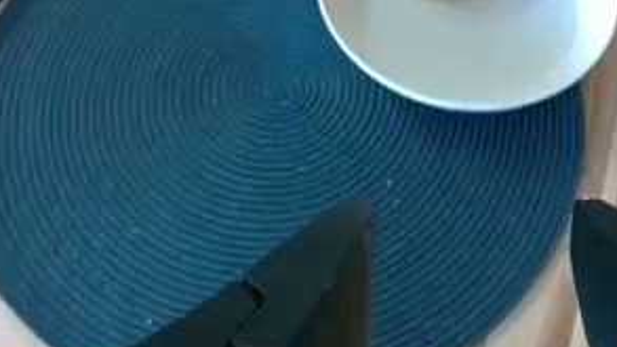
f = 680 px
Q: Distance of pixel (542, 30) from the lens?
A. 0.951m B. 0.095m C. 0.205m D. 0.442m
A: D.
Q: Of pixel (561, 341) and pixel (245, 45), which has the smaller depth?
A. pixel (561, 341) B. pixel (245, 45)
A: A.
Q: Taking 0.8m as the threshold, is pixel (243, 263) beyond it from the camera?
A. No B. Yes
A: A.
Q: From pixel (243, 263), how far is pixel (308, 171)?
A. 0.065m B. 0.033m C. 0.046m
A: A.
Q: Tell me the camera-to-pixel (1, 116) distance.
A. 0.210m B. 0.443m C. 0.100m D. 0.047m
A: B.
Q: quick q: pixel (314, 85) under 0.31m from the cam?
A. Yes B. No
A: B.
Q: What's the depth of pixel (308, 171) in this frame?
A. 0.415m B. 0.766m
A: A.
